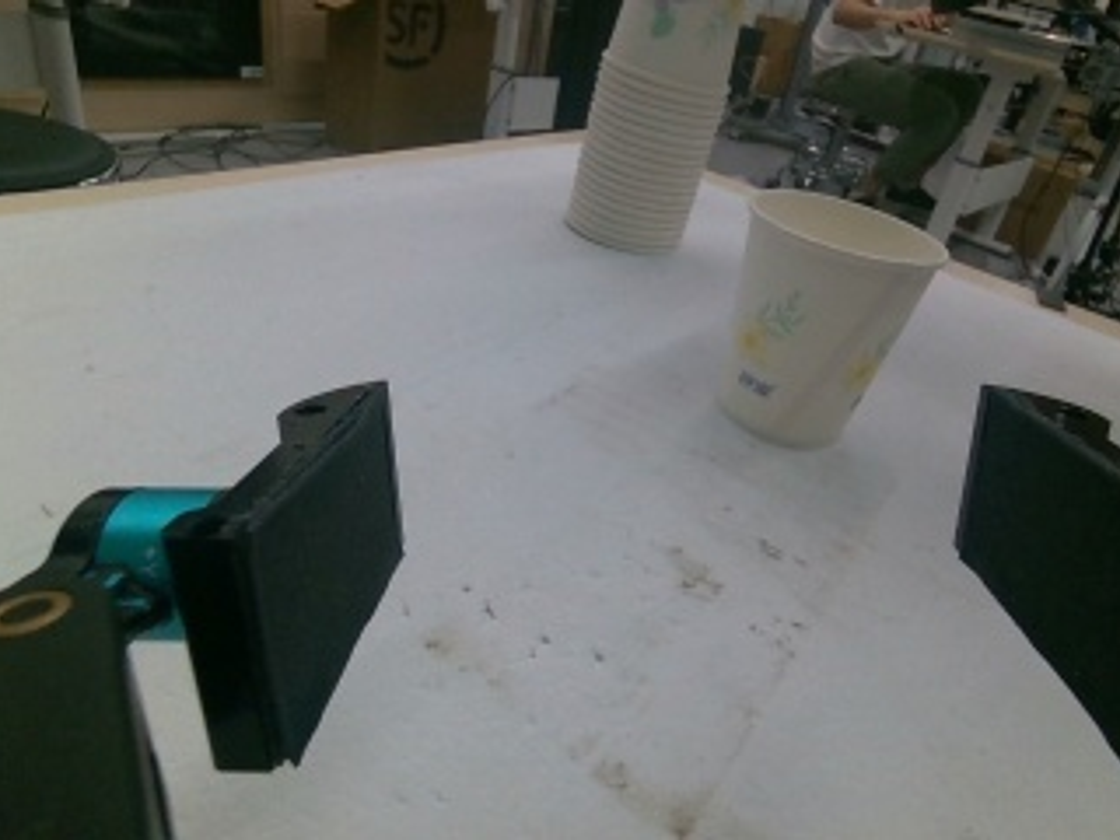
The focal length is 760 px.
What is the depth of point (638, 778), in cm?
16.5
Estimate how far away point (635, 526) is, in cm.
23.5
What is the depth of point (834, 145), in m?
3.29
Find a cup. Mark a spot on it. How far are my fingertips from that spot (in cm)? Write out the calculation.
Where the fingertips would meet: pixel (677, 470), depth ≈ 11.4 cm
Cup: pixel (841, 264), depth ≈ 24.7 cm
Forward = object depth − fingertip depth = 24.7 − 11.4 = 13.3 cm
Right of the fingertips ≈ 6.5 cm
Down from the fingertips ≈ -5.8 cm
Distance = √(forward² + right² + down²) = √(13.3² + 6.5² + (-5.8)²) = 15.9 cm
